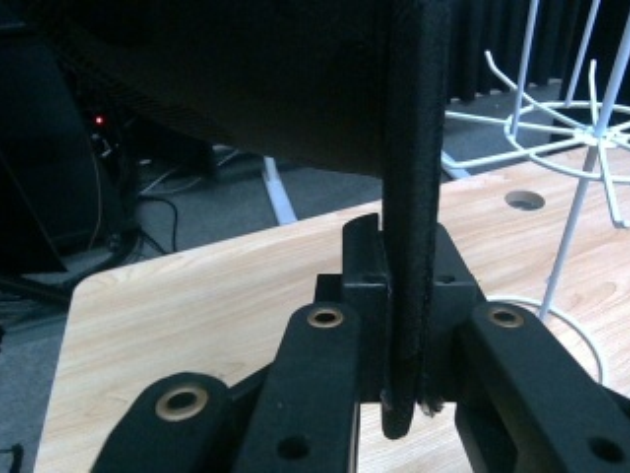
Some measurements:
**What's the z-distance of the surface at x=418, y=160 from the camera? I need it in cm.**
About 6.4 centimetres

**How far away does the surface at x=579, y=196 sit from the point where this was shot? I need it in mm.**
About 255 millimetres

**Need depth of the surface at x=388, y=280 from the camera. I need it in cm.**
About 7.9 centimetres

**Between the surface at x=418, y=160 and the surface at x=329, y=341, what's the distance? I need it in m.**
About 0.032 metres

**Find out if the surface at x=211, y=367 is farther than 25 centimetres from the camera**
Yep

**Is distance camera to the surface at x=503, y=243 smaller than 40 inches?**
Yep

